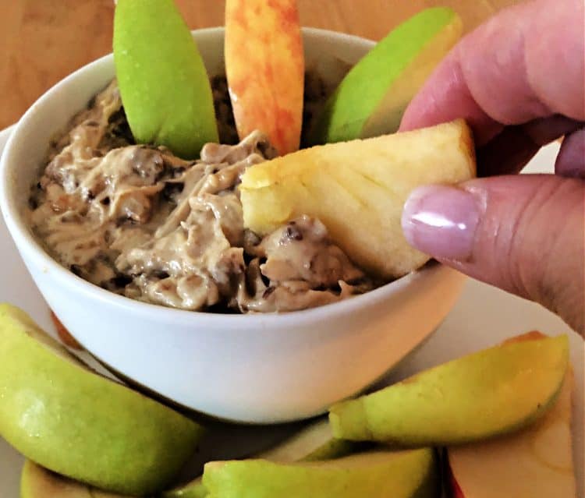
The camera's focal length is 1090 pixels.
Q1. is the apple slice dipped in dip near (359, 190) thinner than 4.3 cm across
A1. yes

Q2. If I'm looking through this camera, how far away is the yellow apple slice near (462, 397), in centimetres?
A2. about 25.4 cm

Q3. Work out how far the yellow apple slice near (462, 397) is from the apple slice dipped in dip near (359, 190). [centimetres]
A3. about 5.5 cm

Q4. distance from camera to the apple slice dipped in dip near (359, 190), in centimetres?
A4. about 24.3 cm

